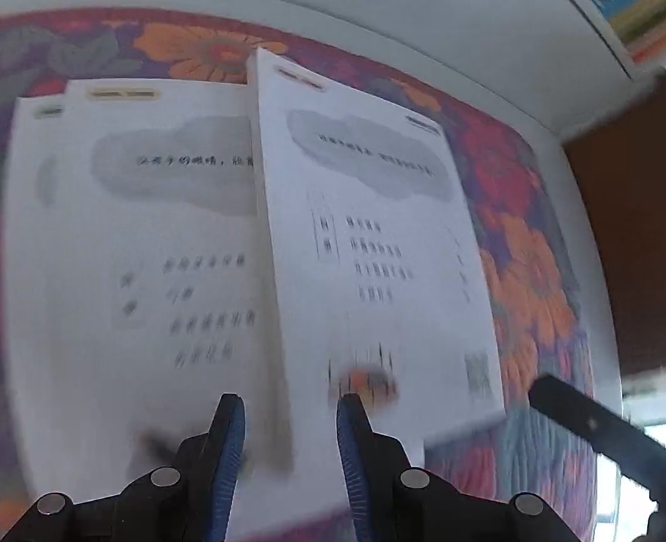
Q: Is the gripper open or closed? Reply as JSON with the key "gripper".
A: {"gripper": "open"}
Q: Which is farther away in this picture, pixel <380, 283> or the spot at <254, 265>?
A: pixel <380, 283>
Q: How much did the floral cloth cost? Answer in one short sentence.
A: I can't tell the cloth's price from a photo.
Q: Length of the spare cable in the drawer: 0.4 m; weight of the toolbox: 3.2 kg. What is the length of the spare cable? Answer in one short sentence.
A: The spare cable is 0.4 m long.
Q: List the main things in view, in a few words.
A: Printed papers or booklets, floral cloth, black gripper fingers
